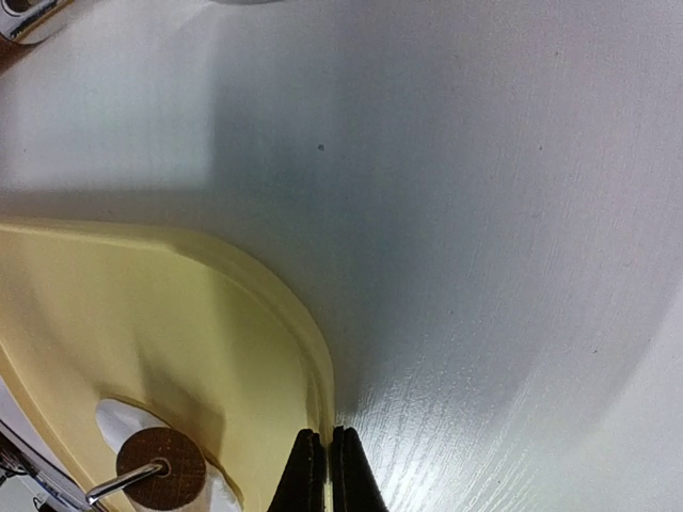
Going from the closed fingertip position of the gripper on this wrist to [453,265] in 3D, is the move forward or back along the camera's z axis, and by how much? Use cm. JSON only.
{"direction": "back", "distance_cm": 2.3}

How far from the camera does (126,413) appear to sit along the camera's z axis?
12.9cm

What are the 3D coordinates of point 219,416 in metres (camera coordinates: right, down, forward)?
(-0.039, 0.054, 0.112)

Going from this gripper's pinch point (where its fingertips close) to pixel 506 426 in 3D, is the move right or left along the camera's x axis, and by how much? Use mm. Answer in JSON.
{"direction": "right", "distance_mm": 45}

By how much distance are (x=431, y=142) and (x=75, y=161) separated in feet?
0.31

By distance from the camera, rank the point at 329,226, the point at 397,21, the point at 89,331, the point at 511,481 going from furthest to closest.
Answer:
1. the point at 89,331
2. the point at 511,481
3. the point at 329,226
4. the point at 397,21

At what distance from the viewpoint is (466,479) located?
3.91 inches

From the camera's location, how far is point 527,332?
0.07 meters

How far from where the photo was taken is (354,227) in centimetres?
7.3

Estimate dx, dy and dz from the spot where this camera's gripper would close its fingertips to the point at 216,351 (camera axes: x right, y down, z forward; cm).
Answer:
(-3.6, -2.4, 0.5)

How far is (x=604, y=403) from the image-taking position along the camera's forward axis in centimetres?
7.5

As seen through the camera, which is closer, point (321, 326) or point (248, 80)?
point (248, 80)

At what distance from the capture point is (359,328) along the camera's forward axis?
8.4 centimetres

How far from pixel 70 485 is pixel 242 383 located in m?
0.38

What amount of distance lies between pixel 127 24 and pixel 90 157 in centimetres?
3.8

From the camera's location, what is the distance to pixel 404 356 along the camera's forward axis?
0.08 m

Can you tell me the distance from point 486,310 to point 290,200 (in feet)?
0.15

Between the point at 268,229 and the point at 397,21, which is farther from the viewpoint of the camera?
the point at 268,229

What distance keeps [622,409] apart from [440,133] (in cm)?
8.9

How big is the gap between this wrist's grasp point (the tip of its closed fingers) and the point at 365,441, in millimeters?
11

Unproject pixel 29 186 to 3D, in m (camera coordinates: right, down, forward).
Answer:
(-0.107, -0.025, 0.097)

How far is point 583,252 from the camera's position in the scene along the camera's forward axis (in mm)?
62

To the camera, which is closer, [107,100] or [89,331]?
[107,100]

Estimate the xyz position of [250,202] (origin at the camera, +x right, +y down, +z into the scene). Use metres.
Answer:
(-0.018, -0.012, 0.077)

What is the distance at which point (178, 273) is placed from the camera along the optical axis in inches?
3.54

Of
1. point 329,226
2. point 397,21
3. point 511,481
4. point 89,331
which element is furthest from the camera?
point 89,331

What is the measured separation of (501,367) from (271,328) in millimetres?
56
